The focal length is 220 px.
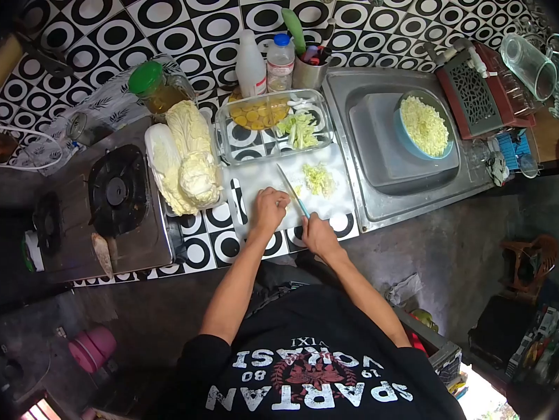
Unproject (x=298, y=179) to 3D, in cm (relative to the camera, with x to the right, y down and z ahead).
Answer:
(4.9, -8.0, 55.9)

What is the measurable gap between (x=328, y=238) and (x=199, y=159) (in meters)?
0.32

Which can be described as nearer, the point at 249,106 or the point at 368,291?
the point at 368,291

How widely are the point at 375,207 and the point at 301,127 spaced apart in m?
0.30

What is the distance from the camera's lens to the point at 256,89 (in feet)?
1.59

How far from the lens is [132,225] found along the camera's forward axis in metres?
0.44

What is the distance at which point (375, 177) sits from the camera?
62.2cm

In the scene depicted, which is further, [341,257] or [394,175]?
[394,175]

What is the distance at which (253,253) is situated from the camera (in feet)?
1.39

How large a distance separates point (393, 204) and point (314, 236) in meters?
0.28

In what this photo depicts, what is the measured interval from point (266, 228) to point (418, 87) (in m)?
0.74

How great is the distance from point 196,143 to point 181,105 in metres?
0.10

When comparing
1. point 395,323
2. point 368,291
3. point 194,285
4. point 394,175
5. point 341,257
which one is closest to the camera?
point 395,323

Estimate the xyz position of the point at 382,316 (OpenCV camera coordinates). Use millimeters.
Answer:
(191, 198, 333)

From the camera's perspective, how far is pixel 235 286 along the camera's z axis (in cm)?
37.3

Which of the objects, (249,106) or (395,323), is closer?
(395,323)

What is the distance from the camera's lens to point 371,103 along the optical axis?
0.53 m

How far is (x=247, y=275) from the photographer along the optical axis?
397 millimetres

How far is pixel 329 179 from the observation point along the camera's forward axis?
1.771ft

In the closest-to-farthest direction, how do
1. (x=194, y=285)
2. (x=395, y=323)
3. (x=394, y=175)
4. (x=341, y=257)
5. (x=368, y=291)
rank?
1. (x=395, y=323)
2. (x=368, y=291)
3. (x=341, y=257)
4. (x=394, y=175)
5. (x=194, y=285)

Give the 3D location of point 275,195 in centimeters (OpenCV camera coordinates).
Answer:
(-0.9, -3.3, 50.5)

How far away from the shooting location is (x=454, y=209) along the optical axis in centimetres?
148.5

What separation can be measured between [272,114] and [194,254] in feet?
1.46
